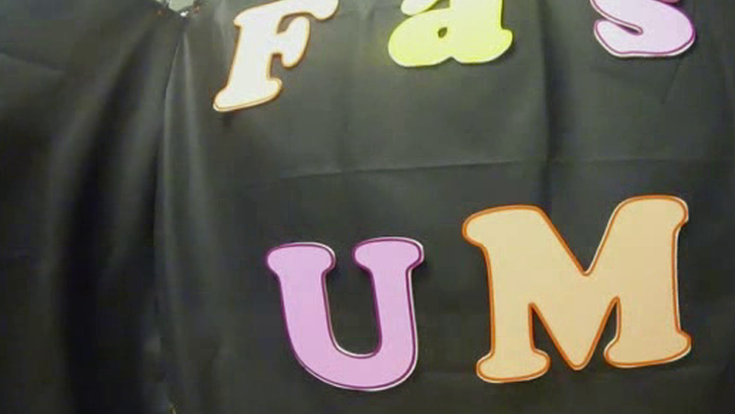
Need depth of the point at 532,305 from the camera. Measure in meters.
Roughly 0.628 meters.

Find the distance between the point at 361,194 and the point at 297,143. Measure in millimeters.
About 181 millimeters, straight-line.

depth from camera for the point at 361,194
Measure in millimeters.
Around 773 millimeters.

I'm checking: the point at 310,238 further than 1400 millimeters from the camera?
No

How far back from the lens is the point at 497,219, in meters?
It's roughly 0.667 meters from the lens.

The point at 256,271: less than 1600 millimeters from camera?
Yes

